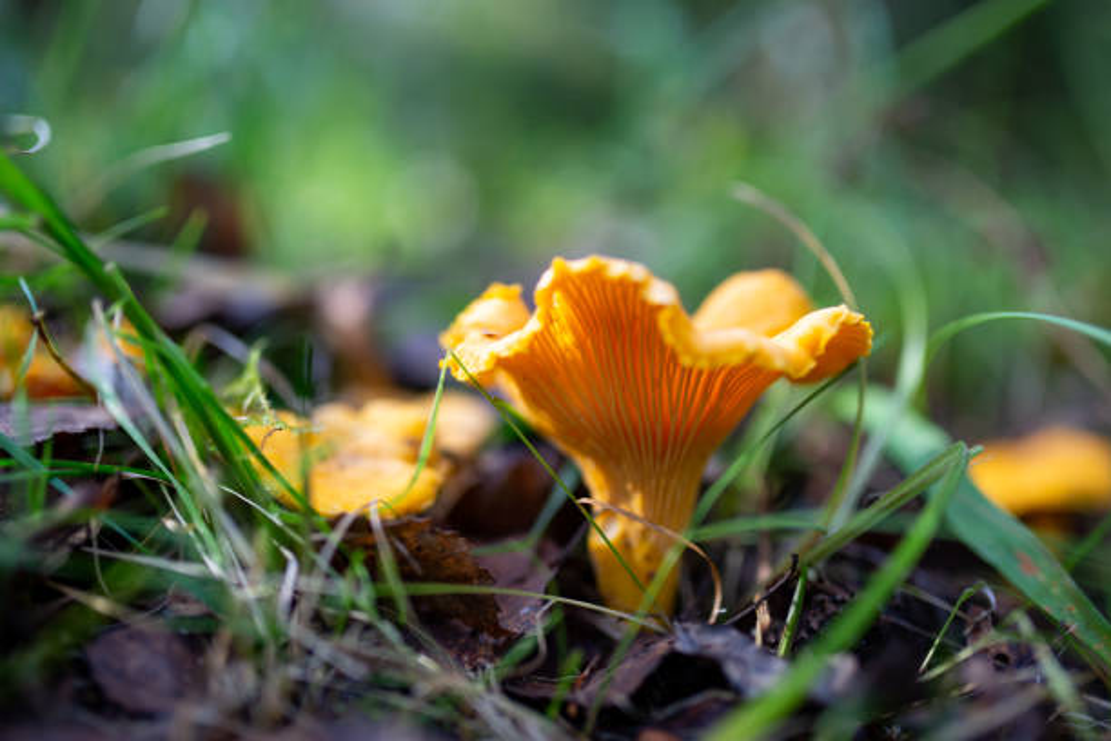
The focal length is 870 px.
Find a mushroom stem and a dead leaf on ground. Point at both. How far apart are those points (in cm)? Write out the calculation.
Mushroom stem: at (638, 534), depth ≈ 12.5 cm
Dead leaf on ground: at (754, 661), depth ≈ 9.7 cm
Gap in the image plane ≈ 1.4 cm
Depth gap = 12.5 - 9.7 = 2.8 cm
Straight-line distance = √(gap in the image plane² + depth gap²) = √(1.4² + 2.8²) = 3.1 cm
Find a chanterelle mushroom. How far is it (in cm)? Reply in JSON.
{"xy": [643, 384], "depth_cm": 11.2}
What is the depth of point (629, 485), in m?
0.12
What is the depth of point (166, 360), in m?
0.11
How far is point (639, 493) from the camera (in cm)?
12.5
